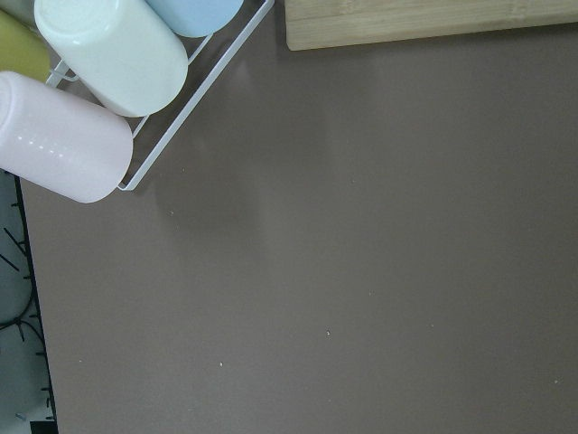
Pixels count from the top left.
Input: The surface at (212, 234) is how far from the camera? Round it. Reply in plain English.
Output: The z-distance from the camera to the surface at (212, 234) is 40 cm.
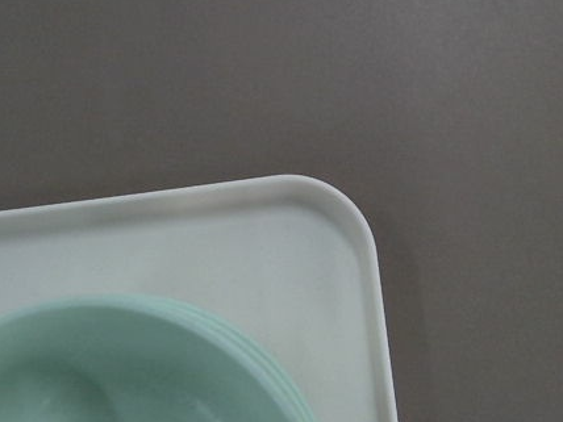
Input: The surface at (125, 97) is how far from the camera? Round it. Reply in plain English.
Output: The z-distance from the camera to the surface at (125, 97) is 26 cm.
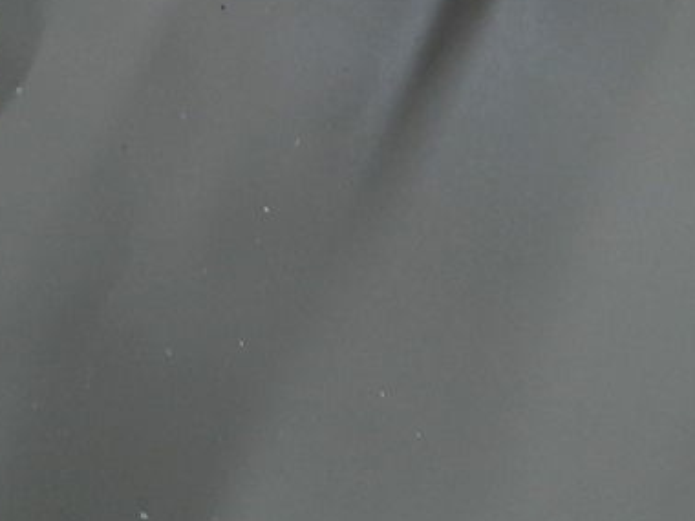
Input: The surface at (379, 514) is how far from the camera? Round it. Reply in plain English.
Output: The z-distance from the camera to the surface at (379, 514) is 40 cm.
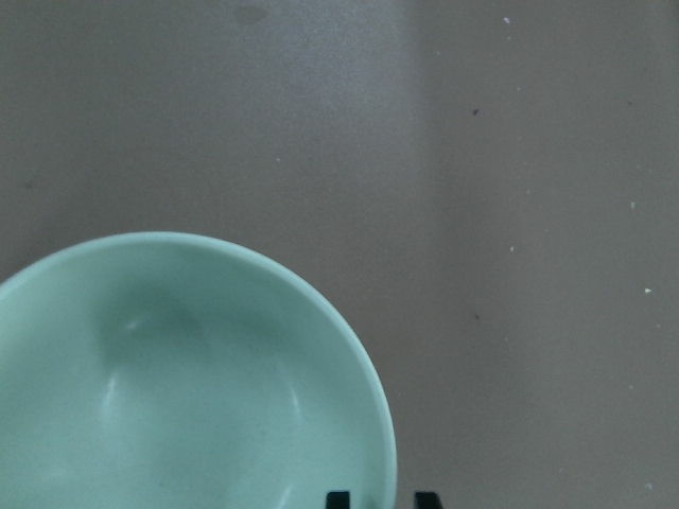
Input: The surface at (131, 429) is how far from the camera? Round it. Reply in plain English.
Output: The z-distance from the camera to the surface at (131, 429) is 18 cm.
